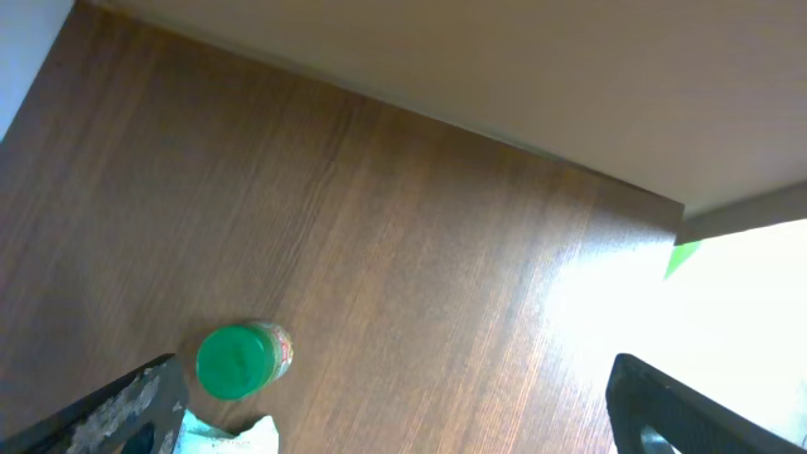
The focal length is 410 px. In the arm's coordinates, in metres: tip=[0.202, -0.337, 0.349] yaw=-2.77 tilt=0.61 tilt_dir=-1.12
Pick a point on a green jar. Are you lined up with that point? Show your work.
Green jar: pixel (245, 353)
Where the gripper would land if lowered straight down: (420, 315)
Error right in the picture ~ -0.158 m
Error up in the picture ~ -0.033 m
Picture right, in the arm's axes = (cos(yaw), sin(yaw)) = (cos(-2.77), sin(-2.77)) = (-0.932, -0.363)
Picture up, in the arm's axes = (-sin(yaw), cos(yaw)) = (0.363, -0.932)
Move = error right * picture right + error up * picture up = -0.158 * (-0.932, -0.363) + (-0.033) * (0.363, -0.932) = (0.135, 0.088) m
New position = tip + move = (0.202, -0.337) + (0.135, 0.088) = (0.337, -0.249) m
Distance to move = sqrt(0.135**2 + 0.088**2) = 0.161 m
Lined up (within 0.02 m)? 0.161 >= 0.02, so no
